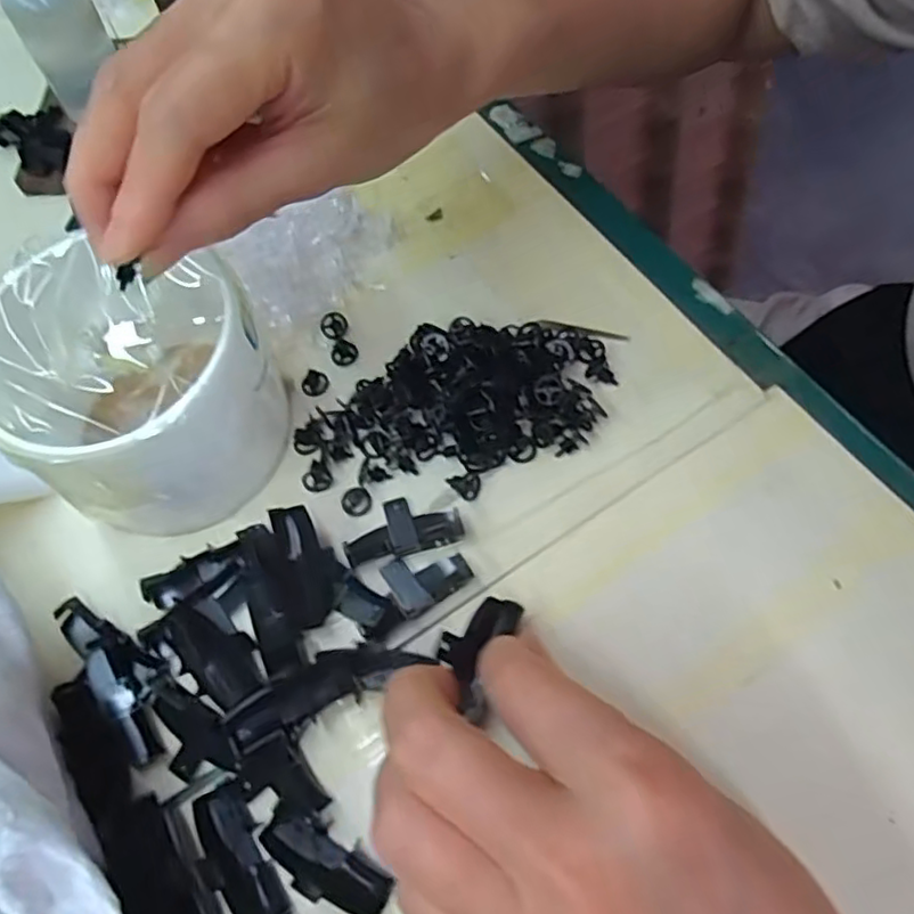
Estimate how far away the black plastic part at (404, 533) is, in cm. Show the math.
Opposite edges: (343, 547), (460, 516)
Real size ≈ 4.3 cm
Apparent size = √((460 − 343)² + (547 − 516)²) = 121 px
Focal length ≈ 710 px
Distance from the camera = focal length × real size / apparent size = 710 × 4.3 / 121 = 25.2 cm
